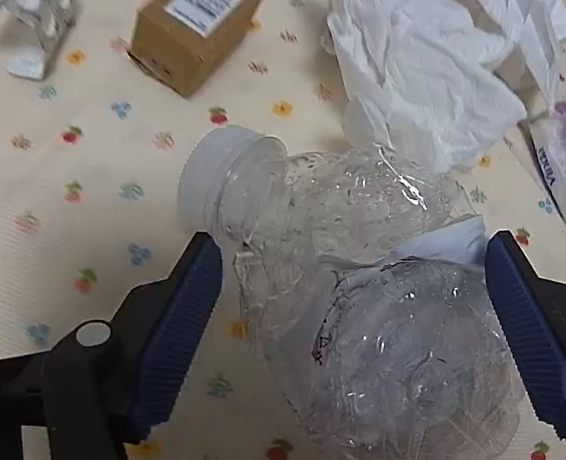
Quick one: depth of point (37, 167) in cm?
15.5 centimetres
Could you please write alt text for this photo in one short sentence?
A crumpled clear plastic bottle lies between two gripper fingers on a cream cloth with a colourful fruit and flower print.
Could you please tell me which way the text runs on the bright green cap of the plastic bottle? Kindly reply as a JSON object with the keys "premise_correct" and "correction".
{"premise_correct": false, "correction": "The bottle's cap is whitish and translucent, not bright green, and no text can be seen on it."}
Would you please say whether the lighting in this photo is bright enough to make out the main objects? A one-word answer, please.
Yes
Need depth of the small brown box @ (195, 26) from the camera. (in cm)
16.2 centimetres
